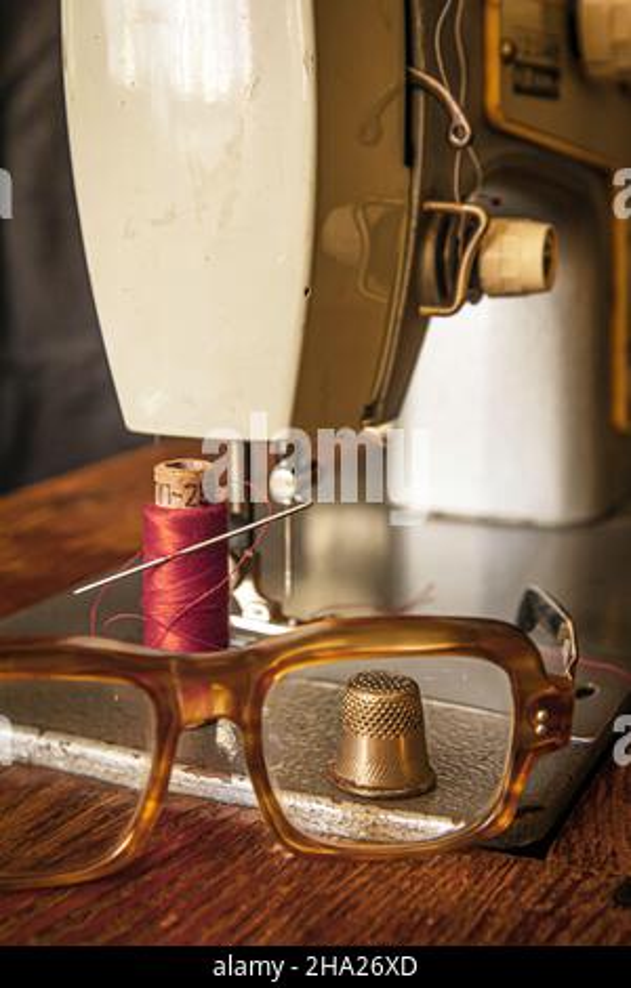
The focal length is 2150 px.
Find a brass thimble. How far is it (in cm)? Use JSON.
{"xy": [383, 738], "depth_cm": 41.9}
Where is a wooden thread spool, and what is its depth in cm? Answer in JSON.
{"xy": [188, 577], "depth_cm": 45.3}
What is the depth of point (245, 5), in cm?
42.2
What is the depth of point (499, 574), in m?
0.569
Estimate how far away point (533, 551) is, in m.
0.585
